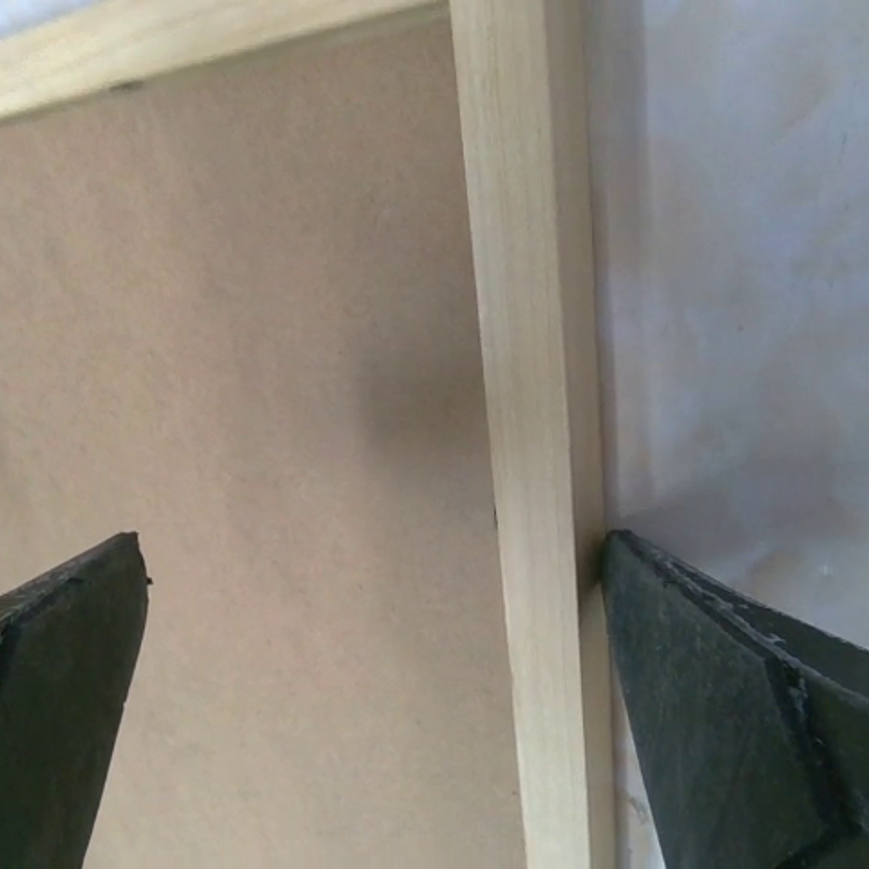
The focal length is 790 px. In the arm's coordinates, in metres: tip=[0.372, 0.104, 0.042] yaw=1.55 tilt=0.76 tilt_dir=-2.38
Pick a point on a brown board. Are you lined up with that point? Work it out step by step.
Brown board: pixel (125, 297)
Spot straight below the gripper: (426, 511)
Offset right in the image: about -0.087 m
Offset up in the image: about 0.036 m
Image right, in the arm's axes = (cos(yaw), sin(yaw)) = (cos(1.55), sin(1.55)) = (0.021, 1.000)
Image up, in the arm's axes = (-sin(yaw), cos(yaw)) = (-1.000, 0.021)
Move = offset right * image right + offset up * image up = -0.087 * (0.021, 1.000) + 0.036 * (-1.000, 0.021) = (-0.038, -0.086) m
New position = tip + move = (0.372, 0.104) + (-0.038, -0.086) = (0.334, 0.018) m
Distance to move = sqrt((-0.038)^2 + (-0.086)^2) = 0.094 m
Lined up (within 0.02 m)? 0.094 >= 0.02, so no
